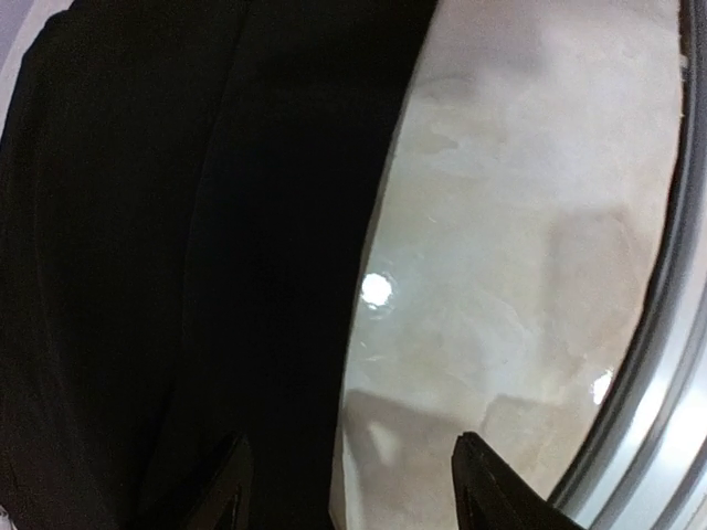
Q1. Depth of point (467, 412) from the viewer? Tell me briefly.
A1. The image puts point (467, 412) at a depth of 5 inches.

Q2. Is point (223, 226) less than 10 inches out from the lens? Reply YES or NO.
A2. YES

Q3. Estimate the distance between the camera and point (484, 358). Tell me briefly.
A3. The camera sees point (484, 358) at a depth of 5 inches.

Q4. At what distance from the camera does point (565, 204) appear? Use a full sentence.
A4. The estimated depth of point (565, 204) from the camera is 4 inches.

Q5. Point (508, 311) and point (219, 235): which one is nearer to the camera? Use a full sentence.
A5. When point (508, 311) and point (219, 235) are compared by distance to the camera, the closer is point (508, 311).

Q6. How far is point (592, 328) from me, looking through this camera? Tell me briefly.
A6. The distance between the lens and point (592, 328) is 4 inches.

